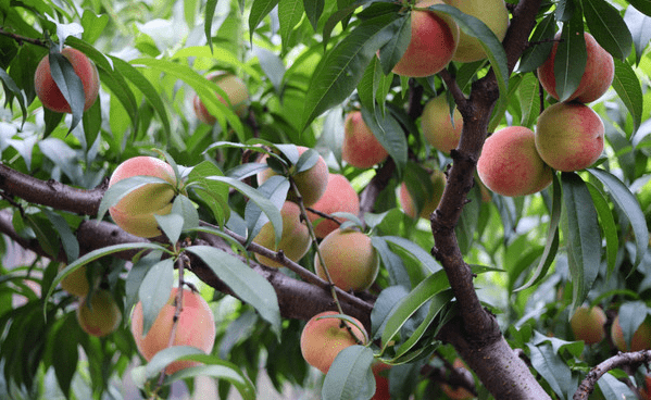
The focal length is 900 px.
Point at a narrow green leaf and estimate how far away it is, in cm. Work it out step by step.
Location: (627, 209)
Endpoints: (602, 170), (646, 251)
Apparent size = √((646 - 602)² + (251 - 170)²) = 92 px
Physical size ≈ 8.8 cm
Distance from the camera = focal length · physical size / apparent size = 900 · 8.8 / 92 = 86.1 cm
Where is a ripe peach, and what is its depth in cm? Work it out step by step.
Location: (185, 328)
Endpoints: (136, 341), (213, 316)
Apparent size = √((213 - 136)² + (341 - 316)²) = 81 px
Physical size ≈ 6.7 cm
Distance from the camera = focal length · physical size / apparent size = 900 · 6.7 / 81 = 74.4 cm
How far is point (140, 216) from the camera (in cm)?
81.2
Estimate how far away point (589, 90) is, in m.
0.837
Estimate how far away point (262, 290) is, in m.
0.662
